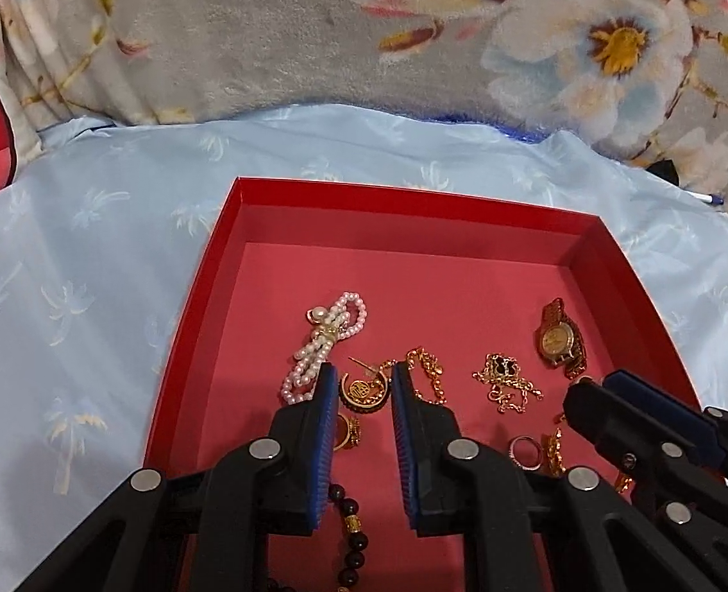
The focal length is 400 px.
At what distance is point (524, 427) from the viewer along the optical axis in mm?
181

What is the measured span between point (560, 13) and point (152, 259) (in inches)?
14.41

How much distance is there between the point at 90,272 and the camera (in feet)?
0.66

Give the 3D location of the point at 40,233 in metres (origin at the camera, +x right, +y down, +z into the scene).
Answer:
(-0.230, -0.040, 0.208)

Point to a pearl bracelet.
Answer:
[328,335]

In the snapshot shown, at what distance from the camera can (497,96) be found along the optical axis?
1.065ft

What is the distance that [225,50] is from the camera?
0.933 ft

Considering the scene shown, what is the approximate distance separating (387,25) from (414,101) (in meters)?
0.08

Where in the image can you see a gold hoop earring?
[362, 389]

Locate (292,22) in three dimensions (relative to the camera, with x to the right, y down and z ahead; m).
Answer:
(-0.060, -0.226, 0.268)

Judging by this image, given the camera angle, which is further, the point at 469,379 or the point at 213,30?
the point at 213,30

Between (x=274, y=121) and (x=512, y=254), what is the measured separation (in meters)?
0.24

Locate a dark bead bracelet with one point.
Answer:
(357,560)

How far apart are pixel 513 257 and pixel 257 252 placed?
0.555 feet

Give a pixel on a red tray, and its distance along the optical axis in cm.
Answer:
(414, 194), 22.1 cm

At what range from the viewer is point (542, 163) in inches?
12.07

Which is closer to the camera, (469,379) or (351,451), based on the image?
(351,451)

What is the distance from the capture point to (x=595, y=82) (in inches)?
11.42

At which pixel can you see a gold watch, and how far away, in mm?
(558,341), 203 mm

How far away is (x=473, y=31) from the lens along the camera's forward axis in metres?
0.27

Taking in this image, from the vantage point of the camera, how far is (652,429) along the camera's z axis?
0.09 metres

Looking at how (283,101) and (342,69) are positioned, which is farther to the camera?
(283,101)

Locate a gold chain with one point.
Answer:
(507, 379)
